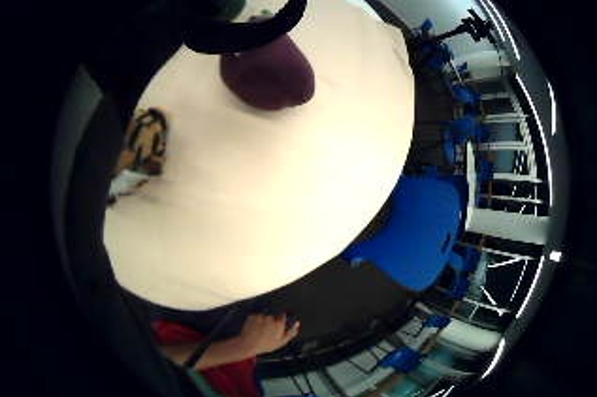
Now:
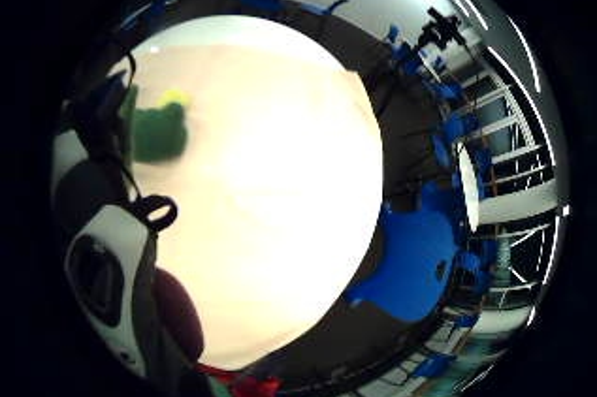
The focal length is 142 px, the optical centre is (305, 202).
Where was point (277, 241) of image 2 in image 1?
[315, 126]
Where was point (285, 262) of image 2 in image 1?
[319, 155]
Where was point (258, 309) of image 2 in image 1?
[271, 216]
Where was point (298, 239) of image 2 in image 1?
[338, 134]
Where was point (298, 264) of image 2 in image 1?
[333, 163]
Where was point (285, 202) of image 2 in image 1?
[330, 90]
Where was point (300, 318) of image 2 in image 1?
[320, 244]
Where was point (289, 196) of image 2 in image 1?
[335, 87]
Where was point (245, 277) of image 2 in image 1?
[265, 160]
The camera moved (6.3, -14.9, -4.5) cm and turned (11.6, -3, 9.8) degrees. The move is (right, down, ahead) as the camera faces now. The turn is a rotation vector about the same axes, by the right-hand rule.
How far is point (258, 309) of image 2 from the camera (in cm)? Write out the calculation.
Same point in image 1: (271, 216)
Lens distortion: too large to triangulate
Estimated depth: about 23.0 cm
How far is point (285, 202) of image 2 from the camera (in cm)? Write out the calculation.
Same point in image 1: (330, 90)
Lens distortion: too large to triangulate
Estimated depth: about 27.1 cm
